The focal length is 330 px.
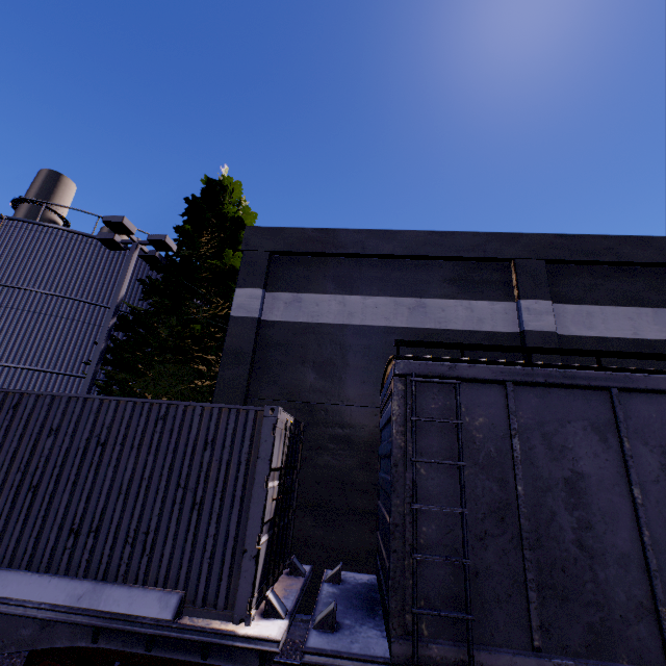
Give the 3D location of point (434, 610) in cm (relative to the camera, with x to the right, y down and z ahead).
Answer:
(110, 300, 361)

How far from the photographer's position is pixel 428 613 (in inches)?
141

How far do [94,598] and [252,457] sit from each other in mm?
2491

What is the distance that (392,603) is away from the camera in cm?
377

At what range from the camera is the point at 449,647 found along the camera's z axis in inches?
141

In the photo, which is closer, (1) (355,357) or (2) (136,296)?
(1) (355,357)

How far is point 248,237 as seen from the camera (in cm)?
1166

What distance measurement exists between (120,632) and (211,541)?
1.39 m

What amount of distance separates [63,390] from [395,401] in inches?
560

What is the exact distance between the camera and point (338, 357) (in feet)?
33.4

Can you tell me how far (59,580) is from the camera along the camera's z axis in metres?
4.38

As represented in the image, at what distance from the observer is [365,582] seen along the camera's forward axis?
5.88 metres

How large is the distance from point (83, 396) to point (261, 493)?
10.8 feet

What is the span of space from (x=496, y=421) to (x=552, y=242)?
357 inches

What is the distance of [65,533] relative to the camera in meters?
4.66

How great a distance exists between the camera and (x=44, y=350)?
13.0 m

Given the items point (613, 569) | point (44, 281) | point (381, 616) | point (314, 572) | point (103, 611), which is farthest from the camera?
point (44, 281)

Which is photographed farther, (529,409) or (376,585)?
(376,585)

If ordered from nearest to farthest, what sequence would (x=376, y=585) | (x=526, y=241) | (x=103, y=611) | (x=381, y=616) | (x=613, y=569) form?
(x=613, y=569), (x=103, y=611), (x=381, y=616), (x=376, y=585), (x=526, y=241)

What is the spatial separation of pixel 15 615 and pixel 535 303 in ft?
41.3

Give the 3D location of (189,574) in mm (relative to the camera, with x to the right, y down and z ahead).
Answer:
(-1873, 3167, 4359)

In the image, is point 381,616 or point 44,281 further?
point 44,281

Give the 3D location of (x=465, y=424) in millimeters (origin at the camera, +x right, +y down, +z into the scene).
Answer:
(1759, 1207, 4414)
